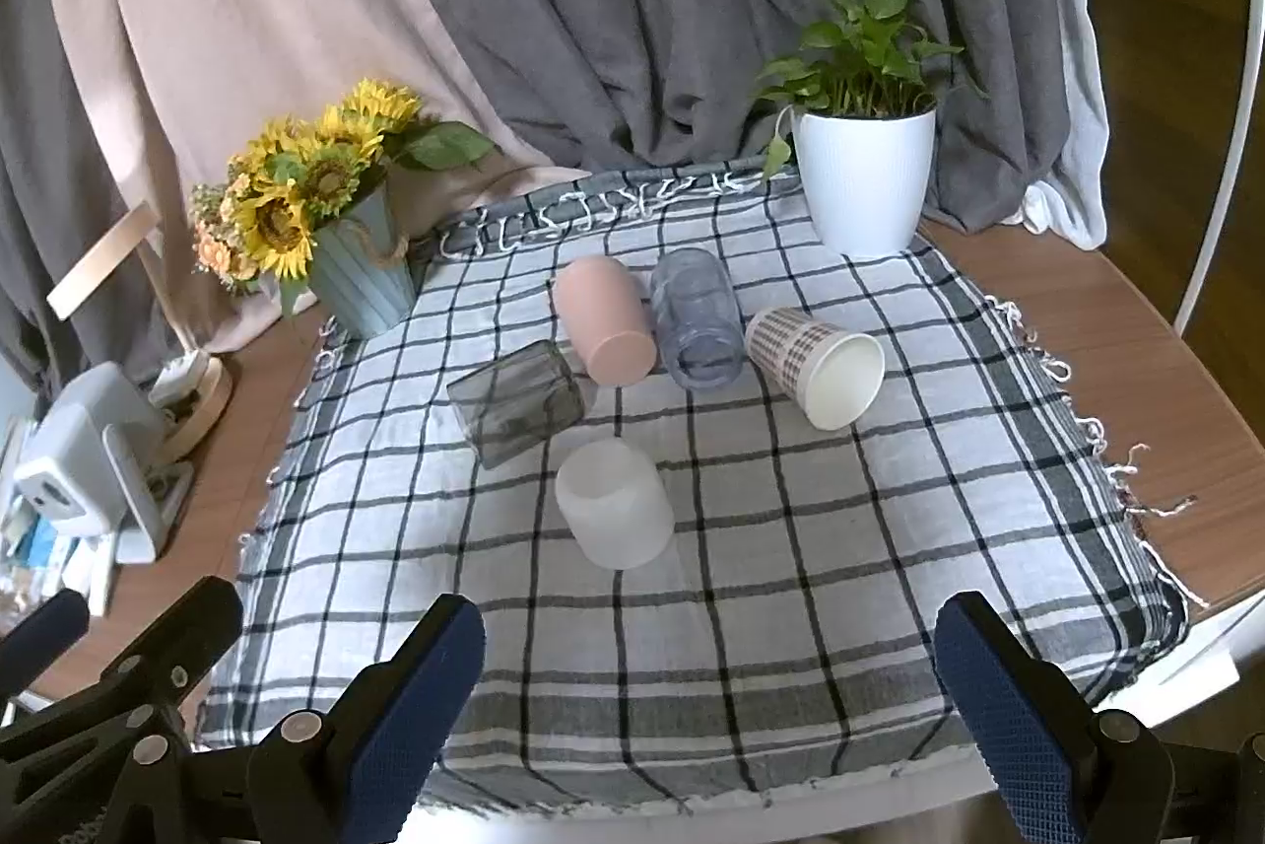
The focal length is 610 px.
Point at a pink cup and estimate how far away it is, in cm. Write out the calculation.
Location: (598, 303)
Opposite edges: (568, 338), (643, 304)
Apparent size = sqrt((643 - 568)**2 + (338 - 304)**2) = 82 px
Real size ~ 6.6 cm
Depth = focal length * real size / apparent size = 610 * 6.6 / 82 = 49.1 cm
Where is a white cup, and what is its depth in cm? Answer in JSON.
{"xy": [833, 370], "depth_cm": 39.8}
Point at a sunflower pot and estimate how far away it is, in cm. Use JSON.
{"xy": [363, 280], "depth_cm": 56.1}
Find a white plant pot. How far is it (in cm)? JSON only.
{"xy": [866, 170], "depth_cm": 49.3}
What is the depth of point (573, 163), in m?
0.728
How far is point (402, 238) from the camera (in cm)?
58.0
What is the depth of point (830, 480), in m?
0.401
